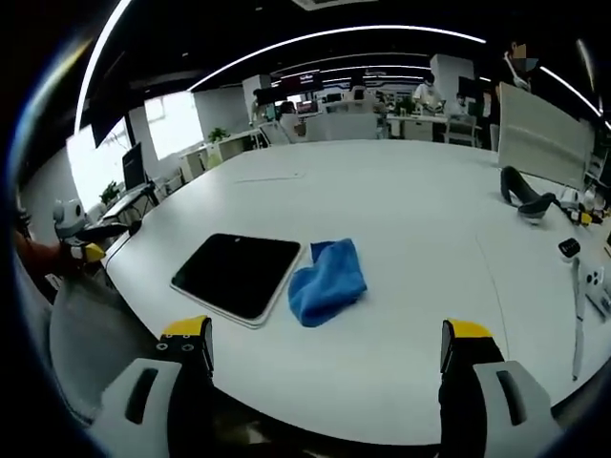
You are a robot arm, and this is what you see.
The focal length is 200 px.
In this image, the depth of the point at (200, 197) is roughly 67.2 cm.
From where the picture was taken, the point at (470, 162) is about 60.0 cm away.
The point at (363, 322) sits 20.9 cm from the camera.
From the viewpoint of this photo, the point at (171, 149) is 366.9 cm away.
